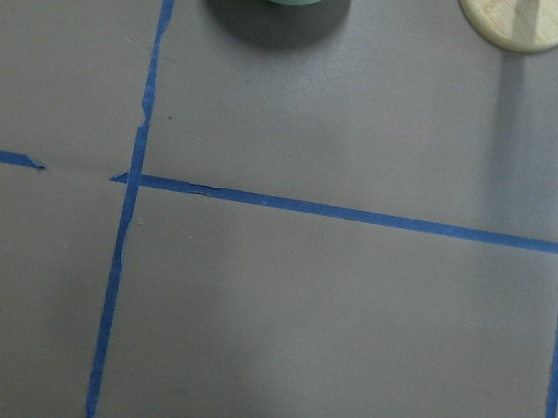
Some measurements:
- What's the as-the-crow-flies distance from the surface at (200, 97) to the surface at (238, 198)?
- 0.094 m
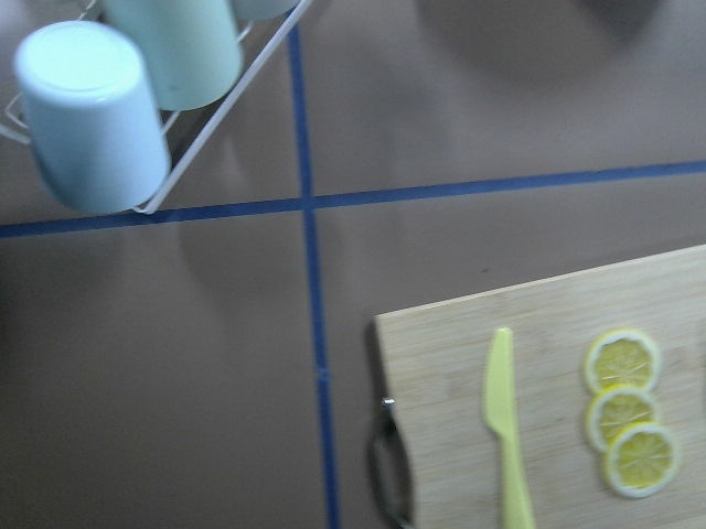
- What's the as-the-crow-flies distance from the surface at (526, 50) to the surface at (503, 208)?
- 0.133 m
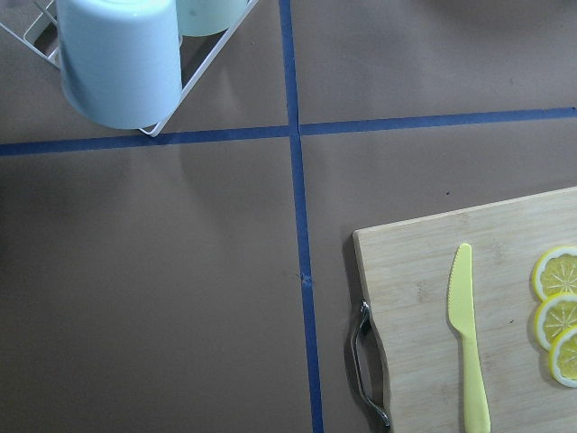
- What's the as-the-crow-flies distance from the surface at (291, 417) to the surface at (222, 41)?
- 0.338 m
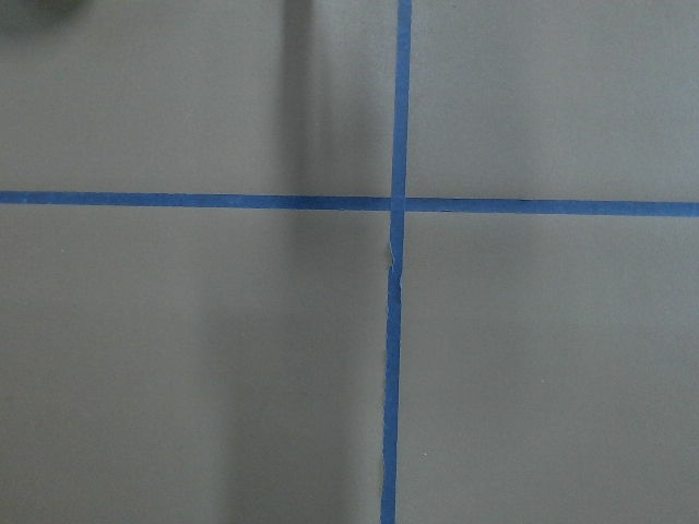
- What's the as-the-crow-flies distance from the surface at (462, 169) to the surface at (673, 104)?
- 0.153 m
